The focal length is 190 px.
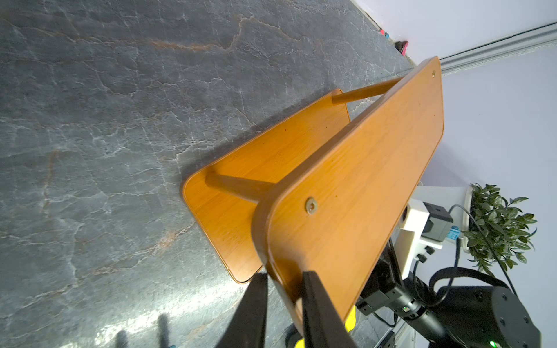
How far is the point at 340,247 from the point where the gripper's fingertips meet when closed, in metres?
0.04

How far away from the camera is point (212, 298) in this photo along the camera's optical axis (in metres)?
0.21

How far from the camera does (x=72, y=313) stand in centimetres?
14.6

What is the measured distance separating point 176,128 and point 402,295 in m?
0.30

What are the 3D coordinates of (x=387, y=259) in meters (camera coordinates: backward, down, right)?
(-0.237, 0.100, 0.130)

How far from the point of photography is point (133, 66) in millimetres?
163

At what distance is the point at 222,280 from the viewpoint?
21.9cm

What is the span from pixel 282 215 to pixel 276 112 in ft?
0.64

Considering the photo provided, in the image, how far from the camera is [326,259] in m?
0.10

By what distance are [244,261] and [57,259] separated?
0.15 m

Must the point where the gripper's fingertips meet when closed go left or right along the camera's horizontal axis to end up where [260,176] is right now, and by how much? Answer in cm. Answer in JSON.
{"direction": "left", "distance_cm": 2.4}

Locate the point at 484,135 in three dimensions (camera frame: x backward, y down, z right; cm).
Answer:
(-55.4, -9.7, 58.1)

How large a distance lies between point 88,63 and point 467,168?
829 millimetres

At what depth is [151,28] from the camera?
171mm

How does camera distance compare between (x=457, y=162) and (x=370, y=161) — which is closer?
(x=370, y=161)

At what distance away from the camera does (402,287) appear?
0.740ft

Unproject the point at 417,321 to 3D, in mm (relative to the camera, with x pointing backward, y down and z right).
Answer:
(-237, 170, 166)

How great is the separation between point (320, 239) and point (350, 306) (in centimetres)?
5.4

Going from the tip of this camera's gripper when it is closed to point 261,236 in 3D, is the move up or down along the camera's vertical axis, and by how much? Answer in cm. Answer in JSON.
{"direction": "up", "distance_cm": 2.5}

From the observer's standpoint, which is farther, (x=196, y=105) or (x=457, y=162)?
(x=457, y=162)

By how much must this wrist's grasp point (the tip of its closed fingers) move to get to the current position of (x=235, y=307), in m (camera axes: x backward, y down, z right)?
(-0.135, 0.100, -0.054)

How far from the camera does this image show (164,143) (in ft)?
0.59

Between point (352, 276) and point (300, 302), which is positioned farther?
point (352, 276)

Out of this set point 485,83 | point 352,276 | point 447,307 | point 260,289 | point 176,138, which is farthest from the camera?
point 485,83

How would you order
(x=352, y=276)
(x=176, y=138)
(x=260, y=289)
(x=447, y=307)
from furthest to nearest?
(x=447, y=307) > (x=176, y=138) > (x=352, y=276) > (x=260, y=289)

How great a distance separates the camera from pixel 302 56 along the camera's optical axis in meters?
0.29

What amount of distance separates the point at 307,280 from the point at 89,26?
222 mm
